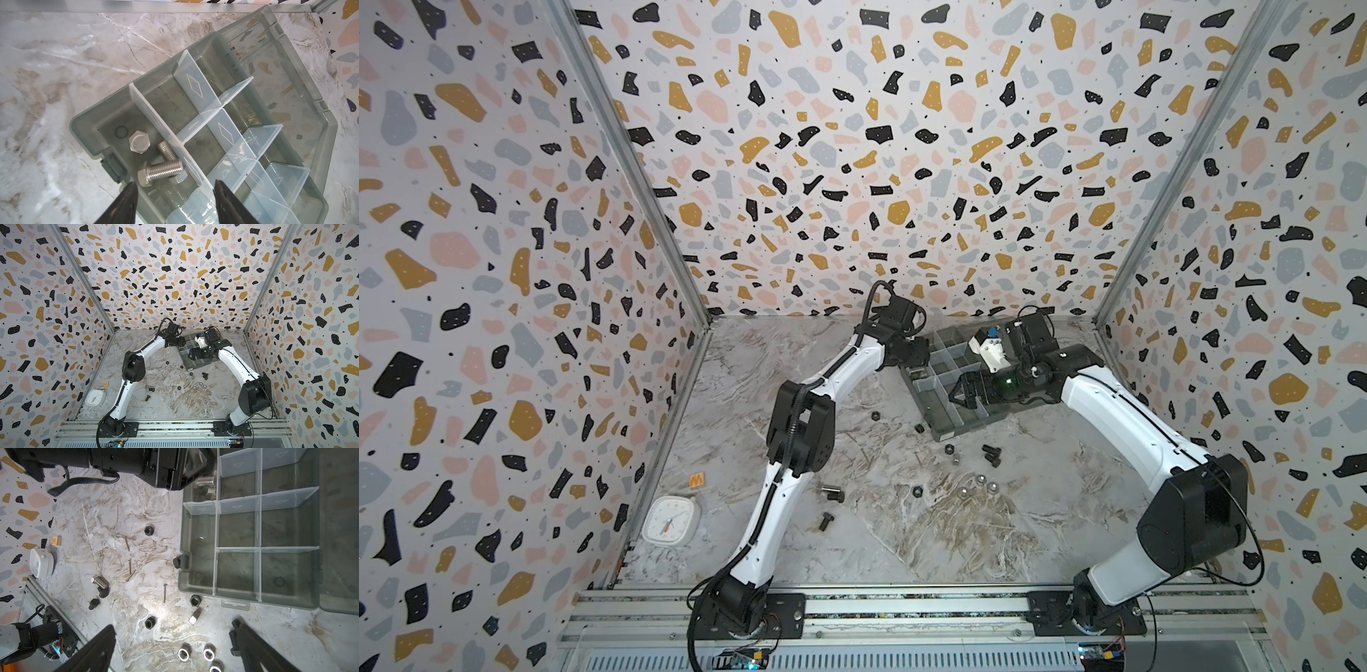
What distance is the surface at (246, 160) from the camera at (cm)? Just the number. 15.3
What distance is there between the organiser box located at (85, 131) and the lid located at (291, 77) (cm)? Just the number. 38.1
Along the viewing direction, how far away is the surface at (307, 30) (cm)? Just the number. 32.0
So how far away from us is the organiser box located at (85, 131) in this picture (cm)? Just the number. 11.2
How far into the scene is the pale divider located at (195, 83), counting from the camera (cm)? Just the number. 15.6
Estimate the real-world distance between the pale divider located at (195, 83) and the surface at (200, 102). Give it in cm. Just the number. 2.7
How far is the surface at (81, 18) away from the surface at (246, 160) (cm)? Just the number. 26.9
